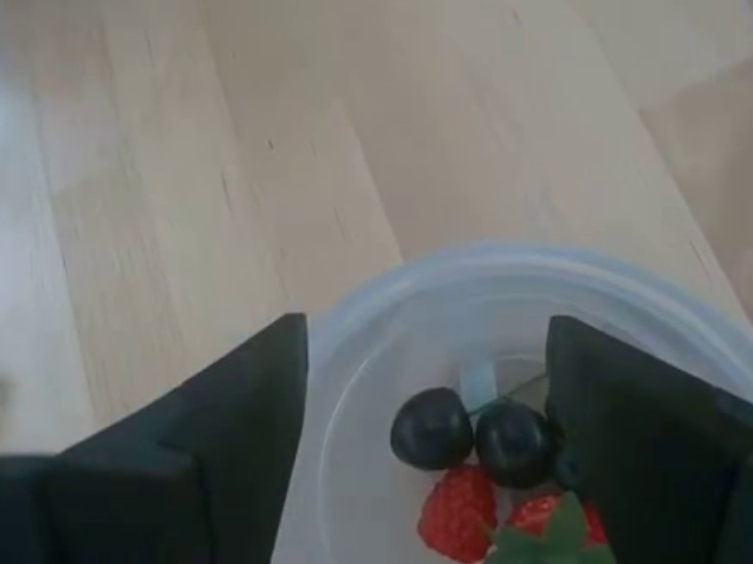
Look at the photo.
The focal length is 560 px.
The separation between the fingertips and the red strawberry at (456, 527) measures 7.7 centimeters.
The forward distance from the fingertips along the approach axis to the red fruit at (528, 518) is 2.1 centimeters.
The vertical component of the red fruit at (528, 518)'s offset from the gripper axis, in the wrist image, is 6.7 centimeters down.
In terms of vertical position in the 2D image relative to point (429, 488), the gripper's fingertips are further up.
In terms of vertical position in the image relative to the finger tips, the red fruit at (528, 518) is further down.
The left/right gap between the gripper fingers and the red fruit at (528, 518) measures 2.9 centimeters right.
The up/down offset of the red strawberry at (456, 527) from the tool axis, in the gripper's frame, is 7.3 centimeters down.
